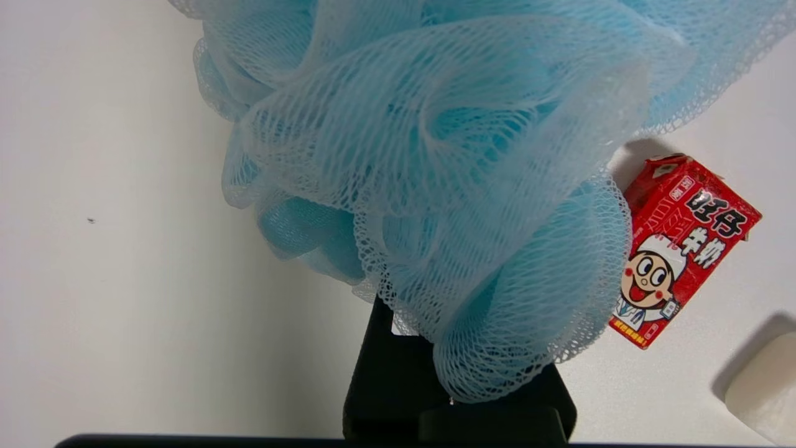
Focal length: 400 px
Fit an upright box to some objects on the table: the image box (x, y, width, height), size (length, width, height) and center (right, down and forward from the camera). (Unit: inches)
1. red milk carton: [609, 154, 153, 195]; [3.4, 2.1, 1.4]; [5.1, 0.5, 8.2] in

